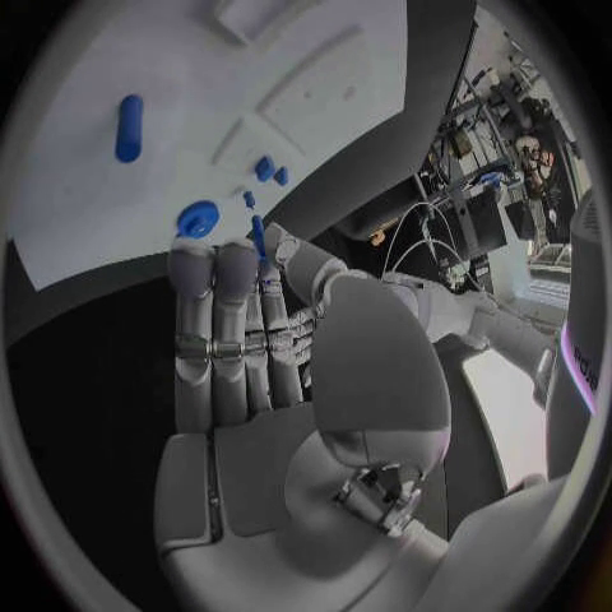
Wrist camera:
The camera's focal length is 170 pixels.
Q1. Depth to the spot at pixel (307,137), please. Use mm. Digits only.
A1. 179

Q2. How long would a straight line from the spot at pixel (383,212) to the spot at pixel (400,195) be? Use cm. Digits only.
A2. 17.6

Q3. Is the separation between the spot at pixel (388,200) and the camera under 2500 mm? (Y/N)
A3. Y

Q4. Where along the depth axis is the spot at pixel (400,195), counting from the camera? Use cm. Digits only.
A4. 105.7

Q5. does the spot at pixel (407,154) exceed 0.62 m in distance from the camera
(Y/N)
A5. N

